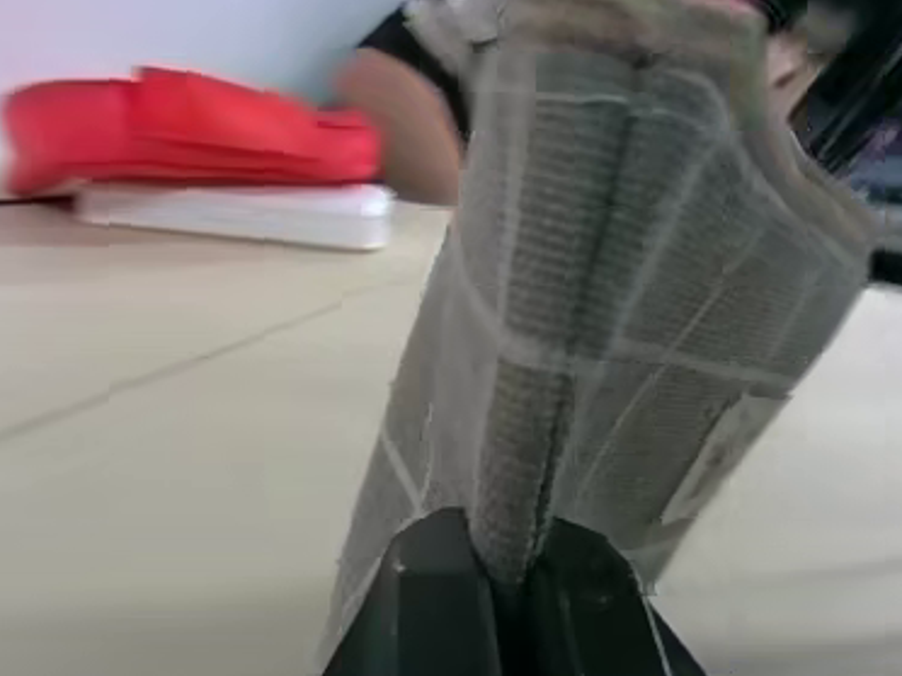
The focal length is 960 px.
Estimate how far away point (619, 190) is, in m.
0.070
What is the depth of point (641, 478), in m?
0.120
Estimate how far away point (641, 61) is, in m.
0.068
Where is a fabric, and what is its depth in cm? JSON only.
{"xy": [158, 127], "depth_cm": 56.6}
